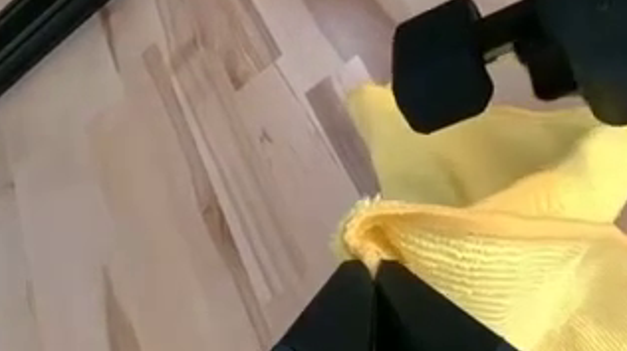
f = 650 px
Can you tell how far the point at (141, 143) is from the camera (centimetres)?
Estimated at 49.0 centimetres.
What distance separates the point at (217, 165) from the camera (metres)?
Estimated at 0.447 metres.
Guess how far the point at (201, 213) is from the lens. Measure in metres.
Estimated at 0.439 metres.
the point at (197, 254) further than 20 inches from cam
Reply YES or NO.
NO.
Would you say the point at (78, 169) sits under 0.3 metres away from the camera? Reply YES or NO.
NO.
